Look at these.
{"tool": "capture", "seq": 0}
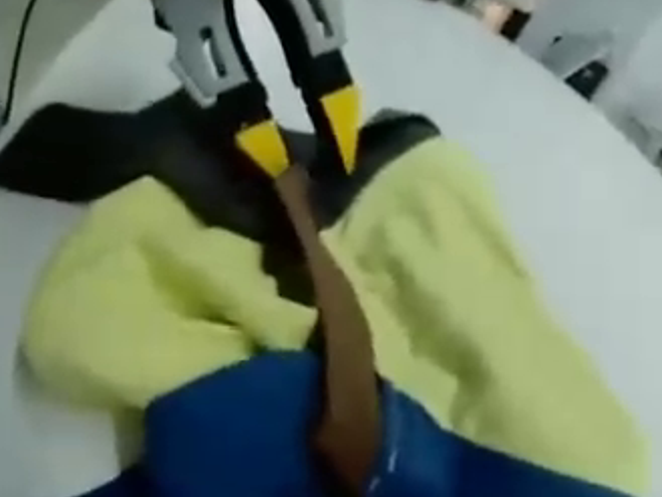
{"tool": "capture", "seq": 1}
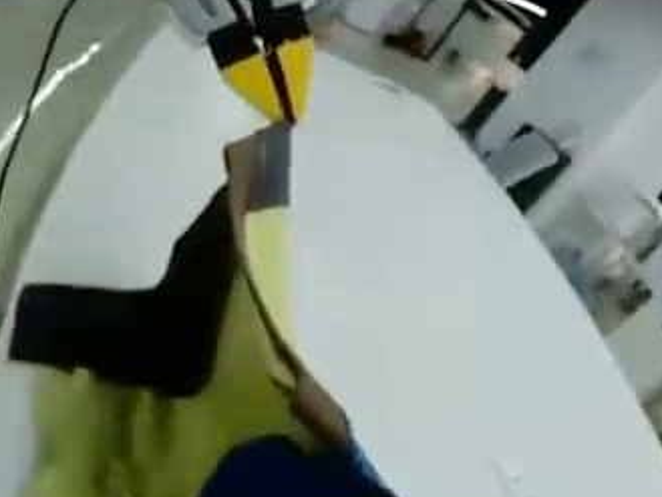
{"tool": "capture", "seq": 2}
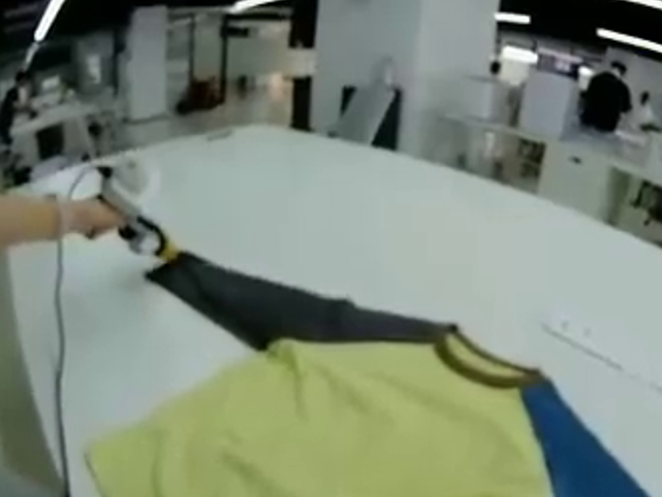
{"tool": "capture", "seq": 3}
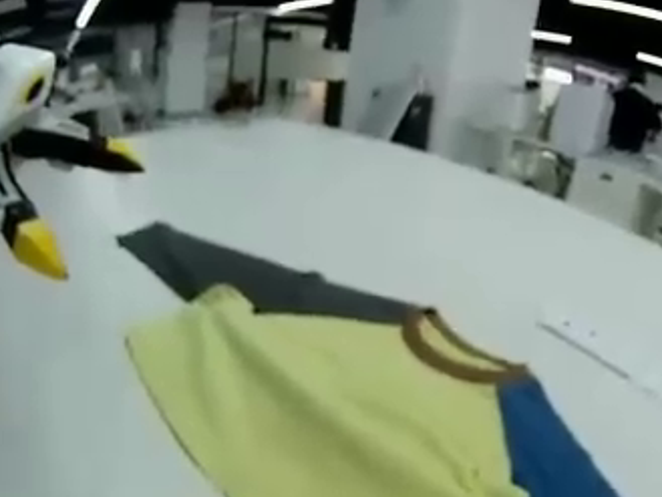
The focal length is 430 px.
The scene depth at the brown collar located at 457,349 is 15.4 inches.
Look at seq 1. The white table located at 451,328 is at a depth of 25.1 inches.
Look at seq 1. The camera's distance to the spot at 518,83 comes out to 121.4 inches.
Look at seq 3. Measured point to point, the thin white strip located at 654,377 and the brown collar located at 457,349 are 9.3 inches apart.
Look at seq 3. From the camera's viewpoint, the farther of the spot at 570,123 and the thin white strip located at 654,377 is the spot at 570,123.
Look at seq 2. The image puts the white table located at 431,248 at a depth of 29.1 inches.
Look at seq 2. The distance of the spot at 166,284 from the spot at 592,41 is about 288.3 inches.
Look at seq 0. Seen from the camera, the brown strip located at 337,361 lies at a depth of 4.9 inches.
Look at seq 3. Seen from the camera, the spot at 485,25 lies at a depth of 104.2 inches.
